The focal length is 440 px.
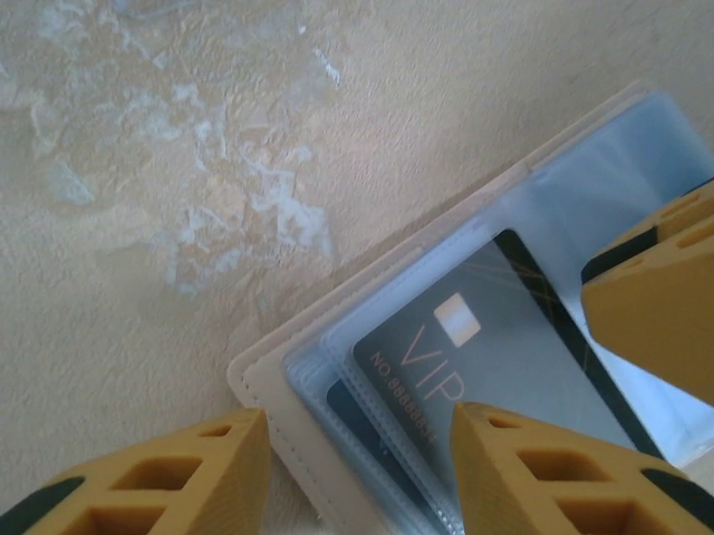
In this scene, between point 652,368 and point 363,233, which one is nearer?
point 652,368

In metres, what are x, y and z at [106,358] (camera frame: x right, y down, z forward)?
(-0.056, 0.021, 0.097)

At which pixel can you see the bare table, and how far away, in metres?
(166,167), 0.105 metres

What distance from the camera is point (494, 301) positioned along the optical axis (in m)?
0.11

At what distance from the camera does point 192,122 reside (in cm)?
10.7

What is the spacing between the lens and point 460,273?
0.355 feet

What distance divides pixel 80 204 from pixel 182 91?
36 mm

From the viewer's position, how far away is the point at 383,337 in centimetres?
10.2

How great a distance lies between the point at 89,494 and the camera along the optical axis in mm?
60

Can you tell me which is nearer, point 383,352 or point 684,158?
point 383,352

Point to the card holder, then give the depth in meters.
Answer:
(604, 188), 0.127 meters

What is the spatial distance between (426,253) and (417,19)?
71mm

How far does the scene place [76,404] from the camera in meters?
0.10

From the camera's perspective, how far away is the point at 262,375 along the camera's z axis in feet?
0.34

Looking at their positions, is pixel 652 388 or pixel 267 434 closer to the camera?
pixel 267 434

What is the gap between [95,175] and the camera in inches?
3.96

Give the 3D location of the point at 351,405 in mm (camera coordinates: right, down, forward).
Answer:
(0, 32, 100)

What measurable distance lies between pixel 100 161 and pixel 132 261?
25mm
